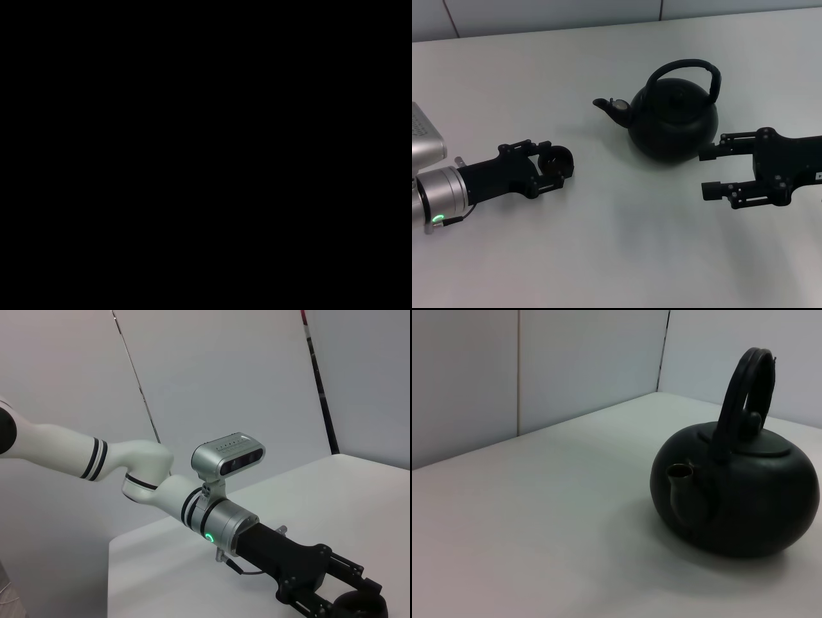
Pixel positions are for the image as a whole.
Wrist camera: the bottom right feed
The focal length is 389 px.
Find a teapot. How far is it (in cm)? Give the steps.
Pixel: (738, 496)
Edges: (701, 424), (811, 522)
Apparent size = sqrt((811 - 701)**2 + (522 - 424)**2) = 147 px
Real size ~ 11.3 cm
Depth = focal length * real size / apparent size = 389 * 11.3 / 147 = 29.9 cm
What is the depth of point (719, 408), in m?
0.752
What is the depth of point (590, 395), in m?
0.628
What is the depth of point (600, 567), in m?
0.285
